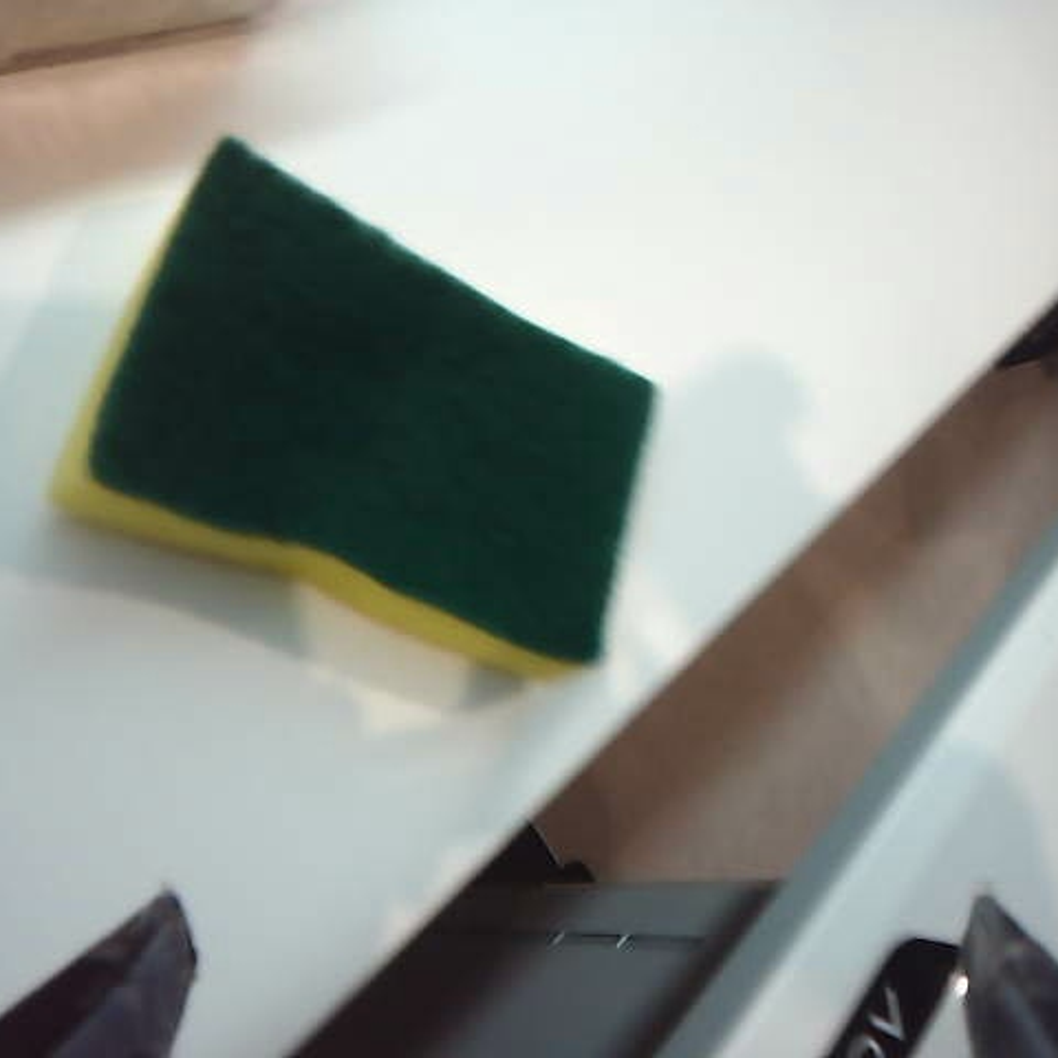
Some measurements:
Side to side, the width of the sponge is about 6.9 cm.
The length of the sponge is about 10.1 cm.
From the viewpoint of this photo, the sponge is 18.5 cm away.
